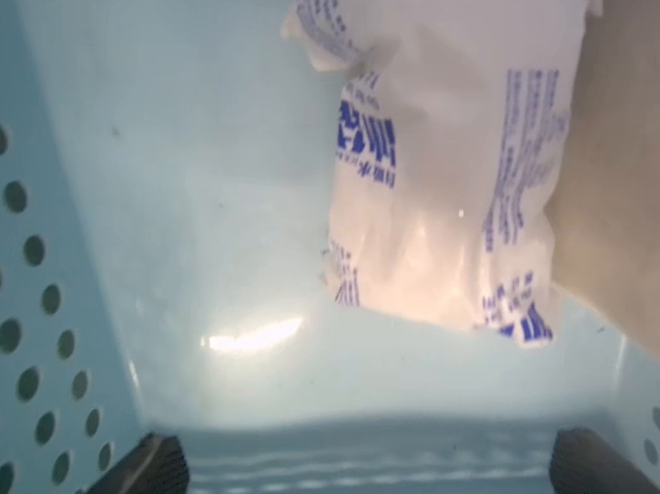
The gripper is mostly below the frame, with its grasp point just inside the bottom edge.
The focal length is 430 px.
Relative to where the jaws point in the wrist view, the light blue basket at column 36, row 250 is 2.4cm up.
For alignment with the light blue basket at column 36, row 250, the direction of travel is left.
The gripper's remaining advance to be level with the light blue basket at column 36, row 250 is 4.4cm.
